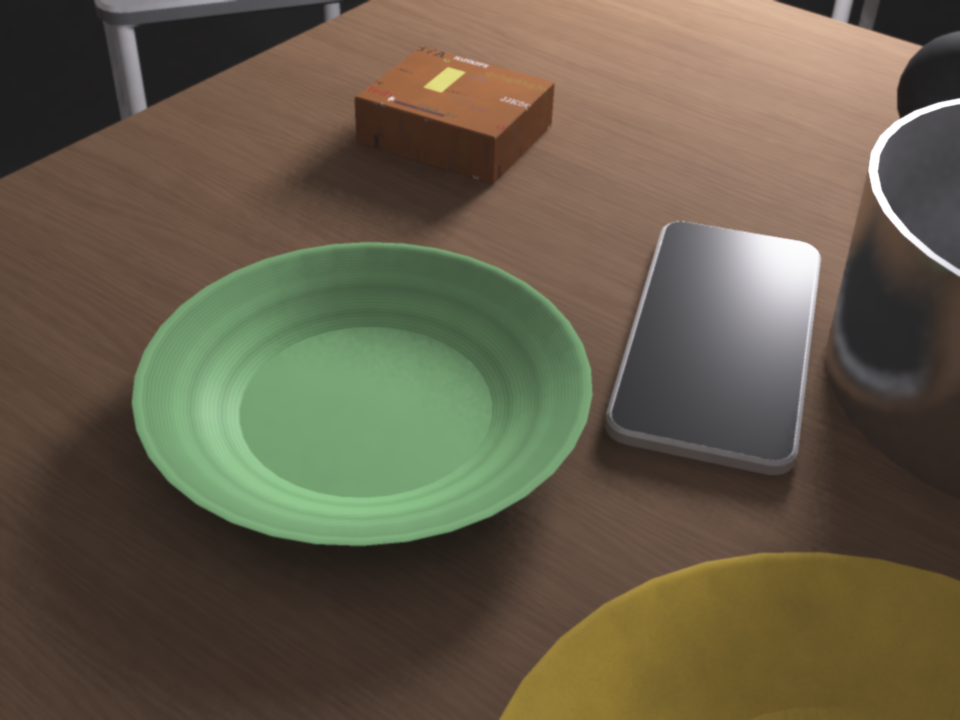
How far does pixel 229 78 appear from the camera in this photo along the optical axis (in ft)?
2.375

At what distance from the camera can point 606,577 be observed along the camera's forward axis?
1.449 feet

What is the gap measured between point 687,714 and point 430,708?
0.083m

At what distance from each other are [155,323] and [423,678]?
22.5 centimetres

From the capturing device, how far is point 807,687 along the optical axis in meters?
0.401

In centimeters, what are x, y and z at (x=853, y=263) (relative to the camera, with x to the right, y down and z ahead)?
(15.2, -3.9, 49.5)

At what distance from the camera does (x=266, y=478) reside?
46.6cm

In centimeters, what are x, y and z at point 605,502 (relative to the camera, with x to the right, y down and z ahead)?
(4.8, 5.5, 47.0)

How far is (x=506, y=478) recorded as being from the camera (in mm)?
456

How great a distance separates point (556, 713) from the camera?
1.238ft

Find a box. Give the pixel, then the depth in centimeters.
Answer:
(454,113), 64.1 centimeters

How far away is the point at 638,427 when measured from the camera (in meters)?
0.491

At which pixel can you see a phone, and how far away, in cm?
(719, 349), 53.0 cm

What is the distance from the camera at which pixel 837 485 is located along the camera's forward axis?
0.480 m

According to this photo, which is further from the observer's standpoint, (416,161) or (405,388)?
(416,161)

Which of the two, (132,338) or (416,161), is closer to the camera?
(132,338)

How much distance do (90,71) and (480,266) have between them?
2.161 meters

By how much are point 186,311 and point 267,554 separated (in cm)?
12.6

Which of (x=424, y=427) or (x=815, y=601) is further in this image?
(x=424, y=427)
